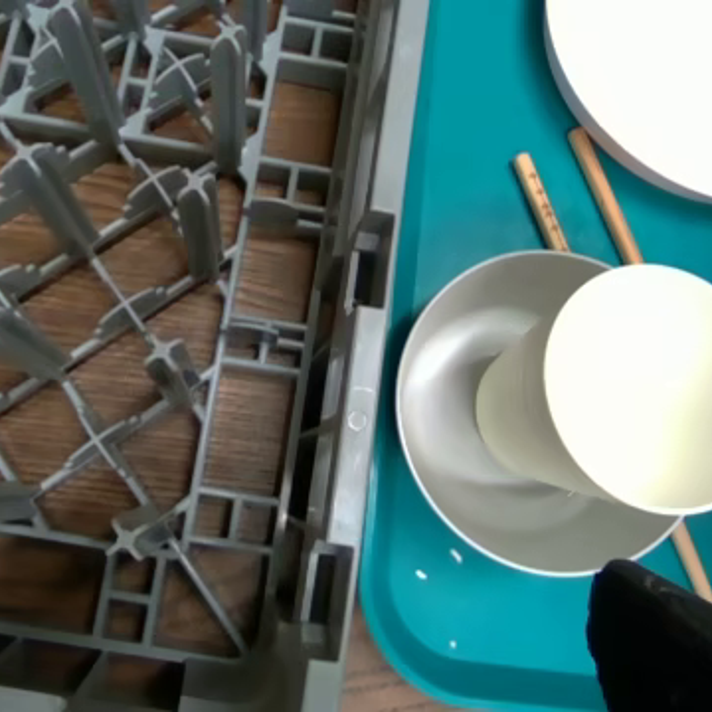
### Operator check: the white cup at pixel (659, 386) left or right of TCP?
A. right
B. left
A

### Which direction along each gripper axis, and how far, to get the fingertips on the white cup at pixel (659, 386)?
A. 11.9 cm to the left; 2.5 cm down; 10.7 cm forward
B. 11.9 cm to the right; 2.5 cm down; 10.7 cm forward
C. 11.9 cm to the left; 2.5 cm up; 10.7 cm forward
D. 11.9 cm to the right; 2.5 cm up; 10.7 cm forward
B

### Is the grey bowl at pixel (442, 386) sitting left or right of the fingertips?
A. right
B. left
A

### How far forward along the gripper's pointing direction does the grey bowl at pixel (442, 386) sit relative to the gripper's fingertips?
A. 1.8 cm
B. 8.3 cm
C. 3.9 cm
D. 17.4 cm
D

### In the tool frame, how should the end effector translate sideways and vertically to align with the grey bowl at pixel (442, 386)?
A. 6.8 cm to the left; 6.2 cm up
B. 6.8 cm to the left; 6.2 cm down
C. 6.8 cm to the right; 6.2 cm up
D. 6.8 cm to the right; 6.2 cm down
D

